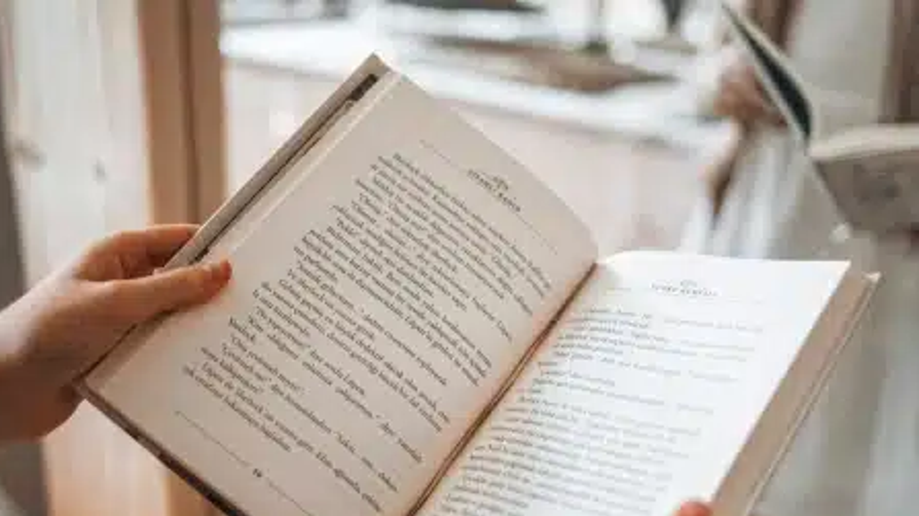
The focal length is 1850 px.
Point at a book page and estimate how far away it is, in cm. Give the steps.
Position in the image: (358, 327)
Endpoints: (223, 496), (498, 151)
Size in the image = sqrt((498 - 223)^2 + (496 - 151)^2) = 441 px
Actual size ≈ 19.0 cm
Depth = focal length * actual size / size in the image = 1850 * 19.0 / 441 = 79.7 cm
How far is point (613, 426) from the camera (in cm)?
77.1
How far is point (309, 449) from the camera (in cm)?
77.0
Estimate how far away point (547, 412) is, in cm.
79.4
